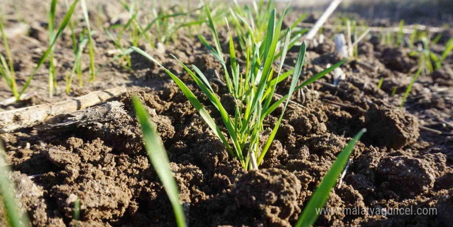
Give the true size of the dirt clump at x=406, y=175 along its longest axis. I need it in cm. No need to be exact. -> 5 cm
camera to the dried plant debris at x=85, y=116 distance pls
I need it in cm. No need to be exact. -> 33 cm
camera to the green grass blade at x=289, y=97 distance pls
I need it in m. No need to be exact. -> 0.28 m
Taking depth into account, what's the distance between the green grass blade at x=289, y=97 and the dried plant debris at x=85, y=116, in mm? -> 178 mm
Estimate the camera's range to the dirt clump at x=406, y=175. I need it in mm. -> 306 mm
